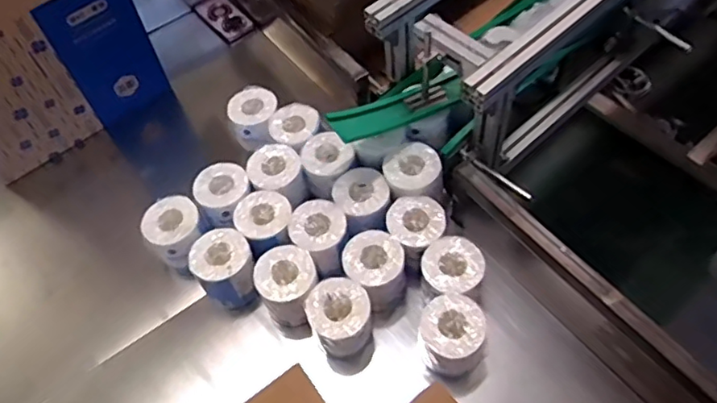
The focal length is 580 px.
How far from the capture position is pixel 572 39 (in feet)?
4.107

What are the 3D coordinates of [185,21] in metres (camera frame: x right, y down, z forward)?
(-0.485, -0.505, 1.630)

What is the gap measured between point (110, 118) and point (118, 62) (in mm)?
129

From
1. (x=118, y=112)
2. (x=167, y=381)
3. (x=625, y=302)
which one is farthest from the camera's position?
(x=118, y=112)

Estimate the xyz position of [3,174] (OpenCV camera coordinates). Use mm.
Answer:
(-733, -56, 1200)

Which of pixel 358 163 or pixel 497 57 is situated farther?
pixel 358 163

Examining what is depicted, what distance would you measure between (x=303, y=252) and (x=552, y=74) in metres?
1.736

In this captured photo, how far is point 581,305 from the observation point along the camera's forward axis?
34.86 inches

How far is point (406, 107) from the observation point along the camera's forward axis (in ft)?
3.338

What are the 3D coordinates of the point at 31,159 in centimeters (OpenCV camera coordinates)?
(-68.9, -8.9, 122.3)

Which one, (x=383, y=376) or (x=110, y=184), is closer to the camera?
(x=383, y=376)

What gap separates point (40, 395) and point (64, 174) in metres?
0.508

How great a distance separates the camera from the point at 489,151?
103.8cm

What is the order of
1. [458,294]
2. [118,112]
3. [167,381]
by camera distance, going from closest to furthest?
[458,294] < [167,381] < [118,112]

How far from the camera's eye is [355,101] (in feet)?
3.811

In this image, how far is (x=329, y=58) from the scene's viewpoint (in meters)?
1.175

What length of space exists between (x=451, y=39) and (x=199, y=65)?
945 millimetres

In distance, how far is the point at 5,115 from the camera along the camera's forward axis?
112.1 centimetres

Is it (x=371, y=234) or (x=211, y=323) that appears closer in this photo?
(x=371, y=234)

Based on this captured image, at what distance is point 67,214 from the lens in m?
1.333

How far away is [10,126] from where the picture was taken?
1.143 meters

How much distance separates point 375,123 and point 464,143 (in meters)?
0.177

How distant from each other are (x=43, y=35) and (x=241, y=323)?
25.20 inches
